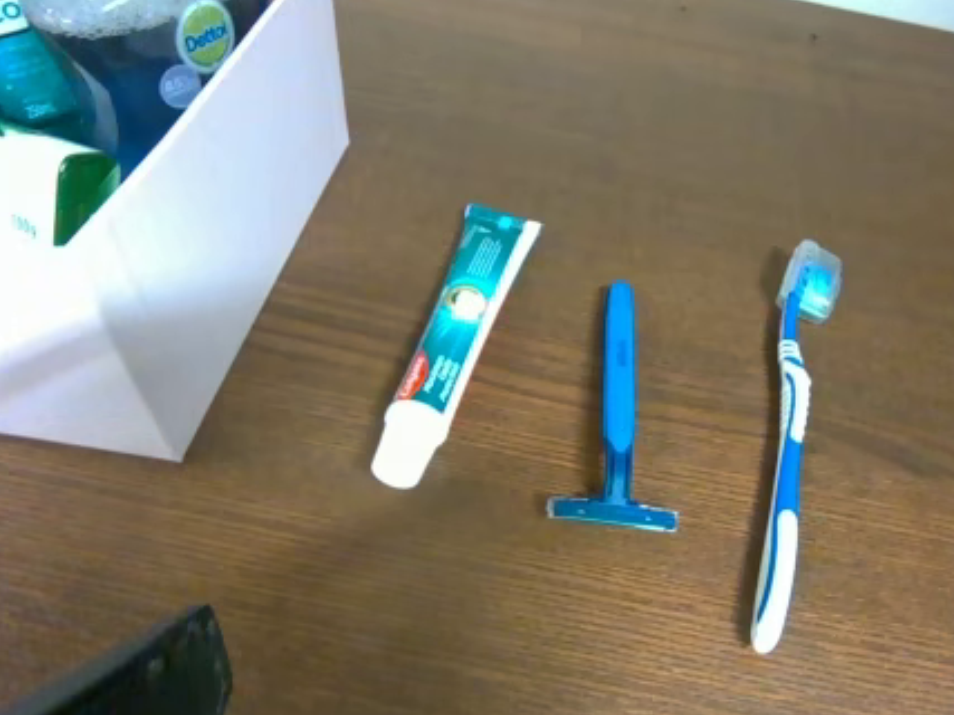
(1) I'm teleoperating. How do I nudge the gripper in its own frame to get to the teal bottle?
[A] left 21 cm / up 6 cm / forward 21 cm
[B] right 21 cm / down 6 cm / forward 21 cm
[C] left 21 cm / down 6 cm / forward 21 cm
[D] right 21 cm / up 6 cm / forward 21 cm
Solution: A
(2) Please report the left/right offset of the toothbrush located at (x=812, y=273) from the gripper.
[A] right 10 cm
[B] left 10 cm
Solution: A
(3) Give the straight-line distance between the long blue handle located at (x=617, y=367) and the tool tip.
[A] 18 cm
[B] 36 cm
[C] 71 cm
Solution: A
